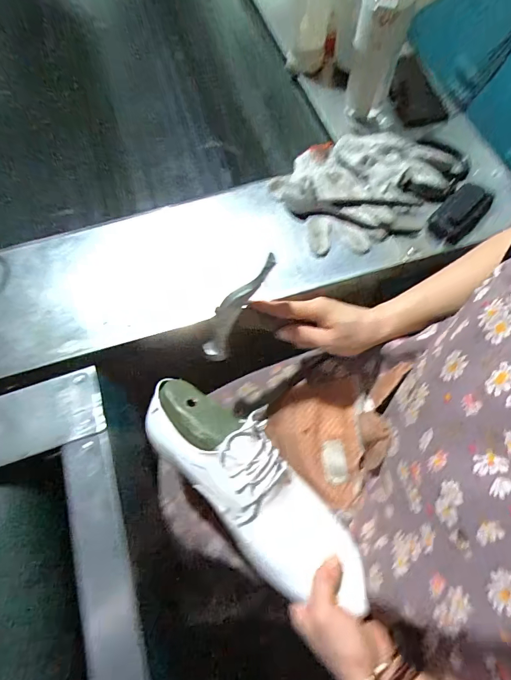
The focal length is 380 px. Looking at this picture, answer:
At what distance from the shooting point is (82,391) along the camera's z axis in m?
0.447

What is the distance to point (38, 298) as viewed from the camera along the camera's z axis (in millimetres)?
528

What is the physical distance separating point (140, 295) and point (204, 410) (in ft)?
0.689

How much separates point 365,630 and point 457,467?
0.207 meters

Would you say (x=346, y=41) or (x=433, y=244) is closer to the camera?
(x=433, y=244)

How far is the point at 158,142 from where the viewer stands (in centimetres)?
62.3

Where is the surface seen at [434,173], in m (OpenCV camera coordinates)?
(0.265, -0.246, 0.567)

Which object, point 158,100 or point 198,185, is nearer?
point 158,100

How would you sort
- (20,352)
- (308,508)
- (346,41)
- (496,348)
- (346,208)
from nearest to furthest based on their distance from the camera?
(496,348)
(308,508)
(20,352)
(346,208)
(346,41)

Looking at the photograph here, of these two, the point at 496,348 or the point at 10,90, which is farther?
the point at 10,90

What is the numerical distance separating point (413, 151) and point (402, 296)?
0.265 metres

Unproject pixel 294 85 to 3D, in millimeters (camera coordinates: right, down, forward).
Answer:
(70, -455, 683)

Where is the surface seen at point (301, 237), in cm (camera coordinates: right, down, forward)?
(6.5, -14.6, 54.4)

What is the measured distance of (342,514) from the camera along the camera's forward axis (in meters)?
0.458

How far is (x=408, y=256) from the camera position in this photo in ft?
1.735

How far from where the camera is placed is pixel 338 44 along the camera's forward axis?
2.176ft

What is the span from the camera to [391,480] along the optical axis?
0.336 meters

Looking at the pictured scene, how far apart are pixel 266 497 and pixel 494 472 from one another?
20.9 centimetres

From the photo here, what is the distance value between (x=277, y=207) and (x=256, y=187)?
5.0 cm

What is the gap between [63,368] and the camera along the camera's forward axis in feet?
1.628

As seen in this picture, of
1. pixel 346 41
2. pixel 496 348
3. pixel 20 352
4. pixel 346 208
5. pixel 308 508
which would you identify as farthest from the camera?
pixel 346 41

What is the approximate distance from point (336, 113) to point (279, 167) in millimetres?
131

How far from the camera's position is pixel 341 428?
1.593 feet
